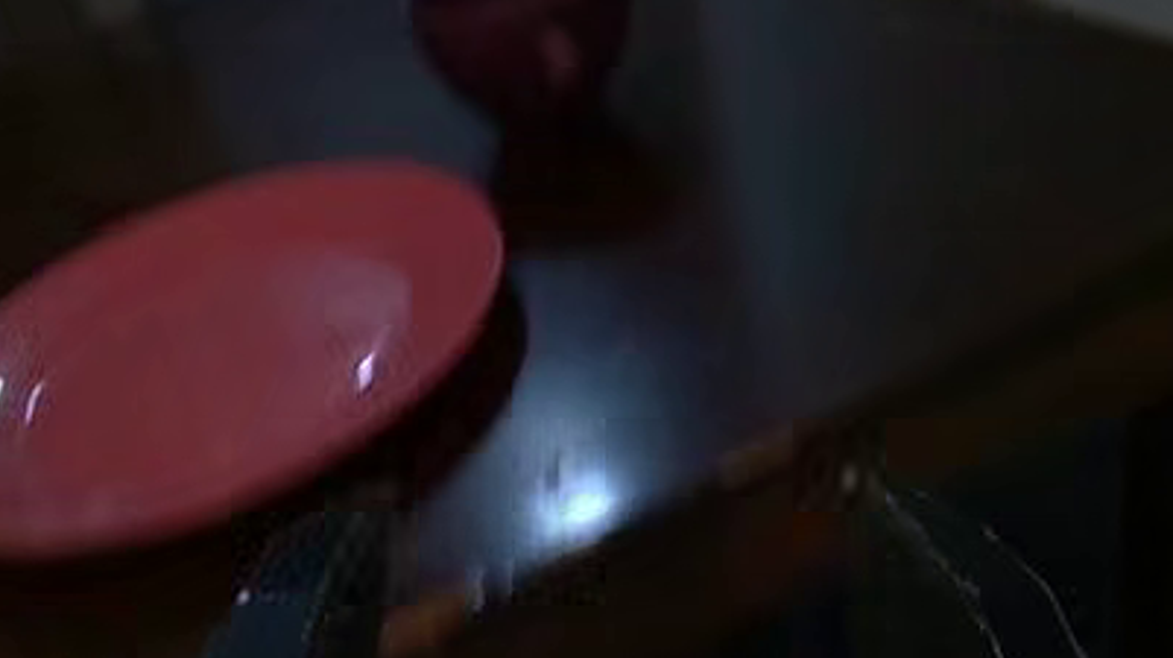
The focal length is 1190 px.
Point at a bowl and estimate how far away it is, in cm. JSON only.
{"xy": [522, 21], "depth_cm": 43.6}
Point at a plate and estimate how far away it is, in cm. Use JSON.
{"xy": [255, 326], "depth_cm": 40.1}
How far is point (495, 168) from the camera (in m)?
0.45
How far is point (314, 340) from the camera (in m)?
0.38
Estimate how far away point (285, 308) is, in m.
0.40
